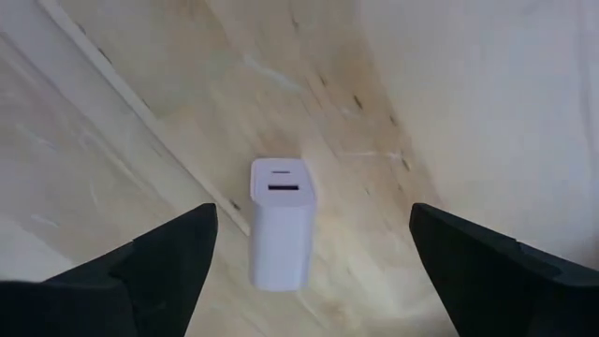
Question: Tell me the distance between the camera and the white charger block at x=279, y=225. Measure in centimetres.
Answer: 12.1 centimetres

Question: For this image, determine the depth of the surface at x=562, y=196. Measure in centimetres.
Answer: 18.7 centimetres

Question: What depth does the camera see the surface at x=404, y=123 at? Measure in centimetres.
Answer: 15.2 centimetres

